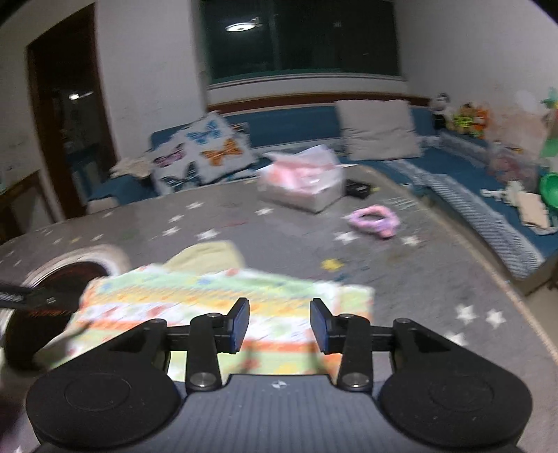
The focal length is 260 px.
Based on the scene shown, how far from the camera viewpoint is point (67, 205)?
190.5 centimetres

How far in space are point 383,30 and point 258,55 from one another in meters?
1.40

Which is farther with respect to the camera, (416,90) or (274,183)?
(416,90)

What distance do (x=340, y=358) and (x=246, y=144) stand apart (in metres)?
1.56

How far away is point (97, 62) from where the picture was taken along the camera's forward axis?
1.27 meters

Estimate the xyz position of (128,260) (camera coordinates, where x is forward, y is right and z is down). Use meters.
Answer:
(0.332, -0.218, 0.027)

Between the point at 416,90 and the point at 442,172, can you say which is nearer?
the point at 442,172

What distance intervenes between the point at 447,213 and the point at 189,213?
48.27 inches

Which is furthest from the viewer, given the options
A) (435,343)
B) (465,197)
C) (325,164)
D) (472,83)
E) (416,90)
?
(416,90)

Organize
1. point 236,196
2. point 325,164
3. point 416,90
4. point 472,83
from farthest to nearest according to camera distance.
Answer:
point 416,90
point 472,83
point 236,196
point 325,164

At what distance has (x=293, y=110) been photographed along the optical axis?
1629mm

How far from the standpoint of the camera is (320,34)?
1957 mm

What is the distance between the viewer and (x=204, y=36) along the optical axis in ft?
5.98

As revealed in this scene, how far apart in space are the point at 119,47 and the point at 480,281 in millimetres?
2317

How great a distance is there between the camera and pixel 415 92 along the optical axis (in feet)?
6.78

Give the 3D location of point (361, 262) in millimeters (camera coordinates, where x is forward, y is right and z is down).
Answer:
(279, 91, 23)

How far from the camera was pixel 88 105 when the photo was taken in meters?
2.68

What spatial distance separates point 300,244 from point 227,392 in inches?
10.77

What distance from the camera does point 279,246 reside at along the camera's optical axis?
1.058ft

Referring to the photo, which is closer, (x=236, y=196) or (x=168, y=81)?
(x=236, y=196)

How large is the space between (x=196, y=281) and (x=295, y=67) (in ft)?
8.50

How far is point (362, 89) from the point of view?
84.12 inches

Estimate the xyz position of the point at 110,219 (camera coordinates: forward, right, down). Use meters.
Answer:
(0.469, -0.359, -0.046)
